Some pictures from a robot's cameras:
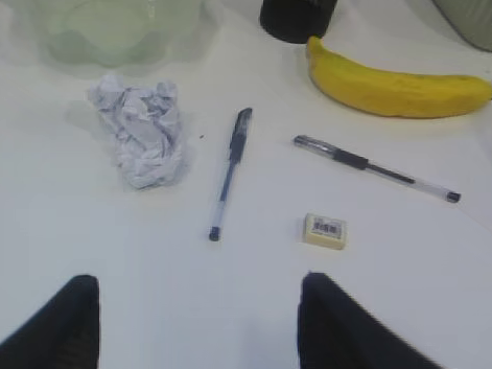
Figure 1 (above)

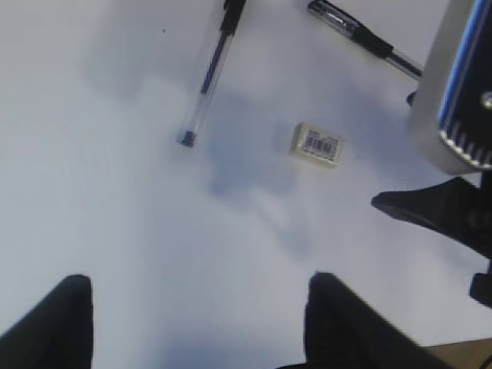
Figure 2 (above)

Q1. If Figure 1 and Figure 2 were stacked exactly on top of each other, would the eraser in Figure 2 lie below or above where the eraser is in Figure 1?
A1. above

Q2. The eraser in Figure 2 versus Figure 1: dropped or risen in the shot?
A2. risen

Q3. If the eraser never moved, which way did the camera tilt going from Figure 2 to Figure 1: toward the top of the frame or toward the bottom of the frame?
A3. toward the top of the frame

